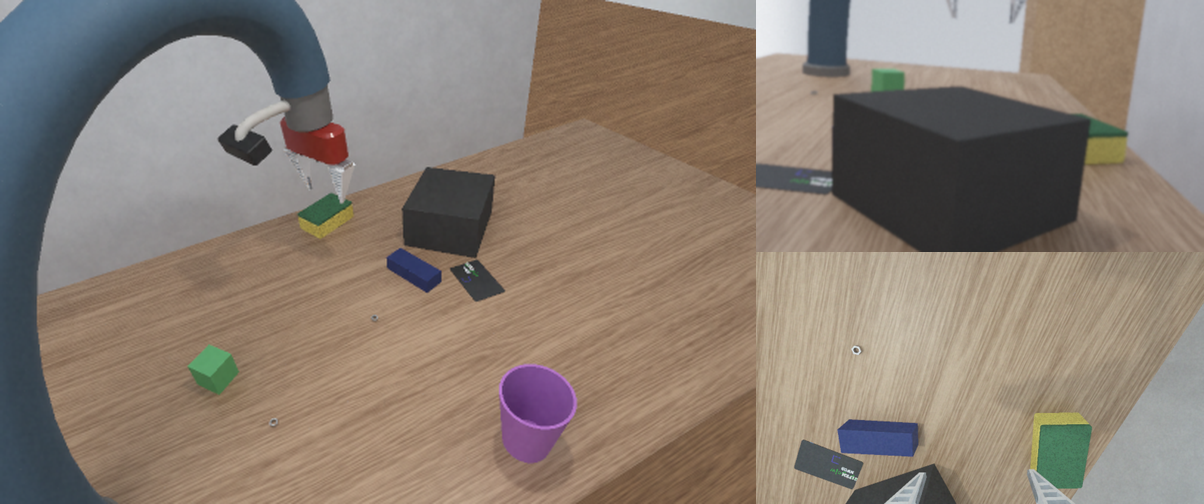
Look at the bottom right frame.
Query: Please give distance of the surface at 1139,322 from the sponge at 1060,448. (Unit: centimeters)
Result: 17.0
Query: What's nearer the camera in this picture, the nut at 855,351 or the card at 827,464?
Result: nut
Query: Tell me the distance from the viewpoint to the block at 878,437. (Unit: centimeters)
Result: 26.4
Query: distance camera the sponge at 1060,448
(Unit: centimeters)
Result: 25.8
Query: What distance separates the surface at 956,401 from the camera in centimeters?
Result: 27.8
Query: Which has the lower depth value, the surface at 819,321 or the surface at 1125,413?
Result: surface at 819,321
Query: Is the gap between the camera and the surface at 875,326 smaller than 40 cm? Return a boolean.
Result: True
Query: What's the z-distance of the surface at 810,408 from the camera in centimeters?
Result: 28.1
